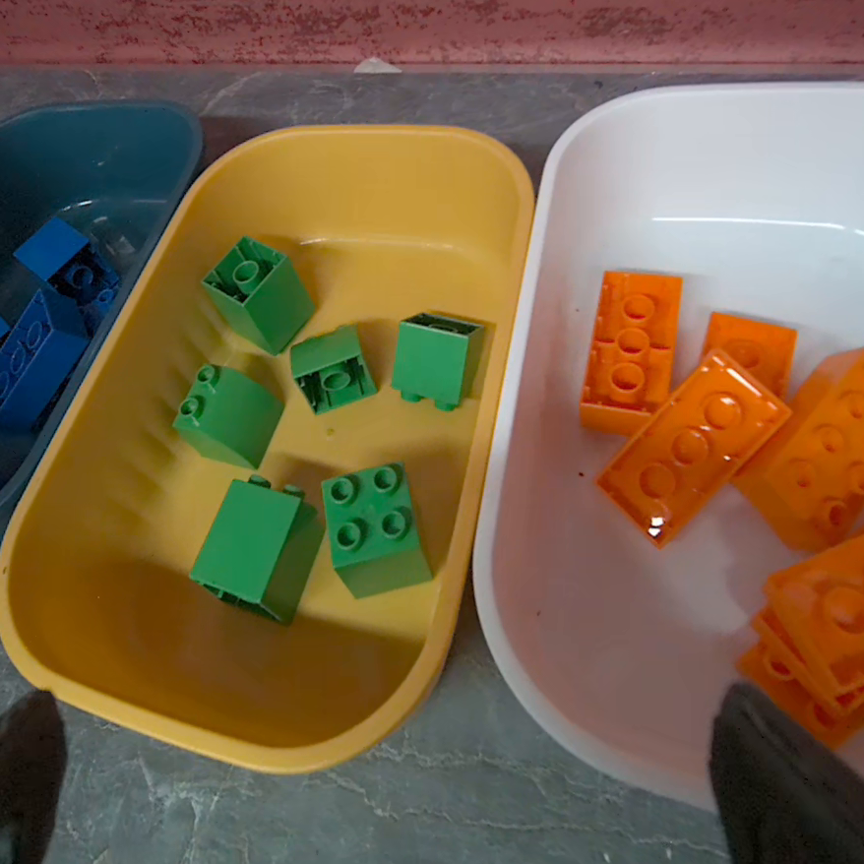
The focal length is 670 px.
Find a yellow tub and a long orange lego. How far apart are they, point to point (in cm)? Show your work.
Yellow tub: pixel (400, 212), depth ~ 33.8 cm
Long orange lego: pixel (720, 412), depth ~ 23.8 cm
Offset in the image plane ~ 14.2 cm
Depth offset = 33.8 - 23.8 = 10.0 cm
Total distance = sqrt(offset in the image plane**2 + depth offset**2) = sqrt(14.2**2 + 10.0**2) = 17.4 cm
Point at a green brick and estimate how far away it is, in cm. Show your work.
Position in the image: (380, 560)
Edge pixels: (330, 542), (416, 520)
Size in the image = sqrt((416 - 330)**2 + (542 - 520)**2) = 89 px
Physical size ~ 3.1 cm
Distance from the camera = focal length * physical size / size in the image = 670 * 3.1 / 89 = 23.3 cm
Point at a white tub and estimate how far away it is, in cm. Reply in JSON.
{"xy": [852, 212], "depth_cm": 28.5}
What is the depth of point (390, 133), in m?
0.307
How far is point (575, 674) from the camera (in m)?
0.228
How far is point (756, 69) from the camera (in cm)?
38.9
